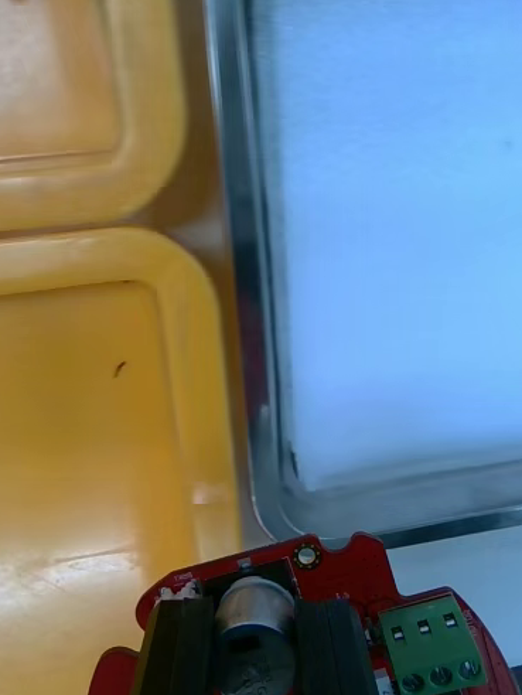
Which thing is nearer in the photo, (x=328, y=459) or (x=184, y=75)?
(x=184, y=75)

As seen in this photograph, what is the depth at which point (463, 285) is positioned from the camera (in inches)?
9.67

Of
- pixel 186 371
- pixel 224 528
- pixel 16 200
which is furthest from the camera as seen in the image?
pixel 224 528

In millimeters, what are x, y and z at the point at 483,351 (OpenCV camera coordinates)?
(103, 2, 258)

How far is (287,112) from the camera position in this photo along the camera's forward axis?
211 mm

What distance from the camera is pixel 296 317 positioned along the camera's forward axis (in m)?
0.237

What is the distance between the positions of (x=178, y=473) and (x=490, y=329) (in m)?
0.157

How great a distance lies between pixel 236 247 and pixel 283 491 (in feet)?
0.362

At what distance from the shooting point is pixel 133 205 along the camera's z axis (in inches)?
8.11

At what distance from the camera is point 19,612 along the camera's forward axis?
261 mm

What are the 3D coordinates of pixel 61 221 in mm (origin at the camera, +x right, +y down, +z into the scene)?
(-72, -45, 200)

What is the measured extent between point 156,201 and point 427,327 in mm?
129

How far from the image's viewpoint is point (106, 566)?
10.29 inches

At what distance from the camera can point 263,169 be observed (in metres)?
0.215

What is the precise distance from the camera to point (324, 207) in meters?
0.224

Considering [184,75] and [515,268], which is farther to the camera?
[515,268]

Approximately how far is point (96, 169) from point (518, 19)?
17.2 cm
